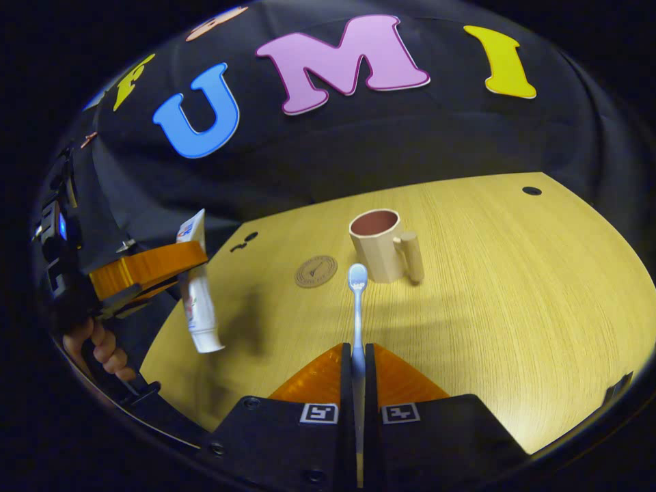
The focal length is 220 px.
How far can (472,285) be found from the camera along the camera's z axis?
0.252 meters

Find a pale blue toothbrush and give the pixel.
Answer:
(357, 300)

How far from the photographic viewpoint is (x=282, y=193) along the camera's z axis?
67.7cm

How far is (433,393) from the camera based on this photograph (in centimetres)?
6.8

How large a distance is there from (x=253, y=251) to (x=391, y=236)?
1.443 feet

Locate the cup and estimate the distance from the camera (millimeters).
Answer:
(381, 247), 285 millimeters

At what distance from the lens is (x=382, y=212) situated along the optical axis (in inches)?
12.75

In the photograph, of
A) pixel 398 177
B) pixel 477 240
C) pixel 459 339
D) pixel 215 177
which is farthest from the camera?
pixel 215 177

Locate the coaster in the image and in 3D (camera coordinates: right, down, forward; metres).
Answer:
[316, 271], at (-0.024, 0.056, 0.422)

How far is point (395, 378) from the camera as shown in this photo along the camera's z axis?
0.087m

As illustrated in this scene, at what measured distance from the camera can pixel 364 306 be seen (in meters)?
0.307

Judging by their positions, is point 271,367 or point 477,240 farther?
point 477,240

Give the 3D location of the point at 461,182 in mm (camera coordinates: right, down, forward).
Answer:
(359, -202, 499)

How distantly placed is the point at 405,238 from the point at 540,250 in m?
0.247

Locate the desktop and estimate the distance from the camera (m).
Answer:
[531,307], 0.175 m

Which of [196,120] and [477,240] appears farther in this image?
[196,120]

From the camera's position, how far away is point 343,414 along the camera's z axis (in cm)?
6.1

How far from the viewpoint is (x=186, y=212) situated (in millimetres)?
683

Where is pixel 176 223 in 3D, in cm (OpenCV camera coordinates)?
(-58.7, -10.2, 69.5)

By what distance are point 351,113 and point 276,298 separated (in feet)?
1.622

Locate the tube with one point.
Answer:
[199,300]

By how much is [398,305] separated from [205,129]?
0.689 metres
